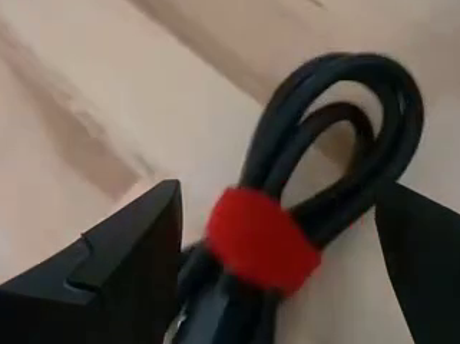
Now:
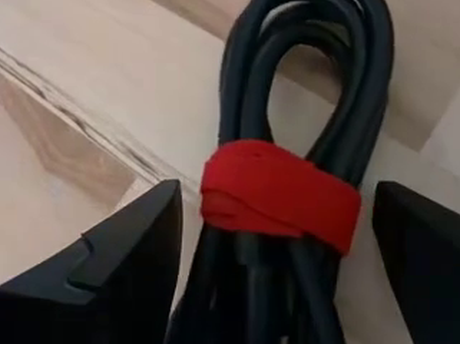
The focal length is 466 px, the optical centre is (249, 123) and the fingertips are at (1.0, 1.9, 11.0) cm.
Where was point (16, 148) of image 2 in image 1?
[41, 140]
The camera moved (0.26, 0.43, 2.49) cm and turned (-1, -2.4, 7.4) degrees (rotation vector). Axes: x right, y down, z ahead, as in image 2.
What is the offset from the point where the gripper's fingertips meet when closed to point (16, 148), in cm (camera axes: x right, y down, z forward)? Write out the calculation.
In image 1: (41, 140)
Lens distortion: small
With the camera's turn undone = (41, 140) rotated by (1, 2.4, -7.4) degrees = (67, 157)
Shift in x = 67 - 16 = 51 px
Pixels from centre = 67 - 249 = -182 px
Depth = (focal length * move right - pixels from centre * move ahead) / shift = (466 * 0.26 - (-182) * 2.49) / 51 = (121.16 - (-453.18)) / 51 = 574.34 / 51 = 11.3 cm
Right of the camera = (x - centre x) * depth / focal length = (16 - 249) * 11.3 / 466 = -5.7 cm
Down from the camera = (y - centre y) * depth / focal length = (148 - 123) * 11.3 / 466 = 0.6 cm
From the fingertips = (right, down, depth) - fingertips = (-5.7, 0.6, 11.3) - (1.0, 1.9, 11.0) = (-6.7, -1.3, 0.3) cm
Between the fingers? no
